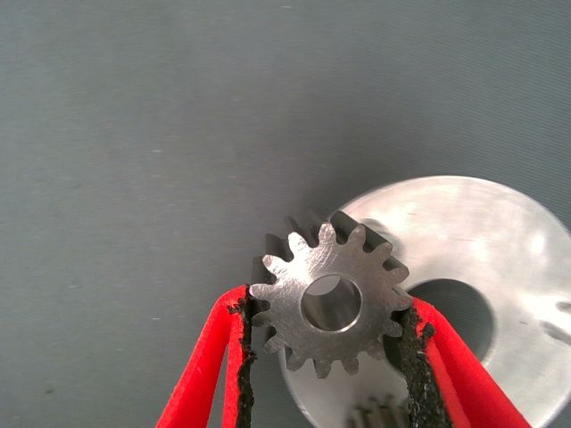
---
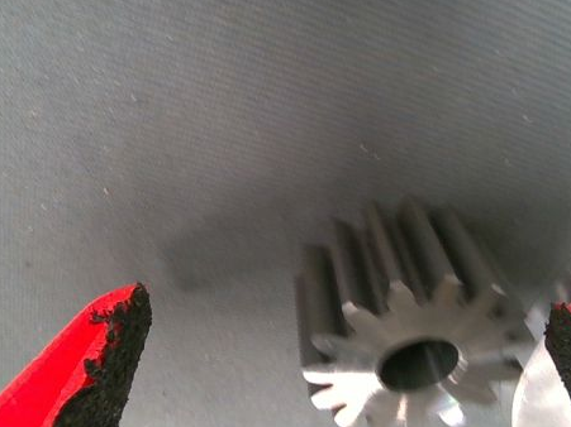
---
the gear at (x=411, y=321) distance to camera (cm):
7.9
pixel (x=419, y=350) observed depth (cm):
9.3
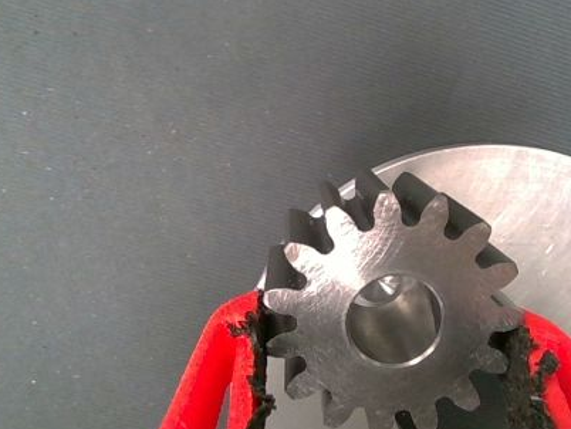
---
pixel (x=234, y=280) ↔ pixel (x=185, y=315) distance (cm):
1.6
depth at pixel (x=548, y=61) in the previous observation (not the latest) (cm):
8.0
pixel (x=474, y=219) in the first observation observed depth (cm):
13.9
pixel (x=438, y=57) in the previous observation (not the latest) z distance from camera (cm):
7.9
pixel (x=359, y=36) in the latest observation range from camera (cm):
13.7
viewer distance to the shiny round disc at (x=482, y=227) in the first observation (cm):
14.0
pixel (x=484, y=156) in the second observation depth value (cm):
9.0
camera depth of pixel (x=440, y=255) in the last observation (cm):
8.2
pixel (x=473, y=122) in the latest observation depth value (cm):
14.1
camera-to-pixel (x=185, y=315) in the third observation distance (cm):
15.3
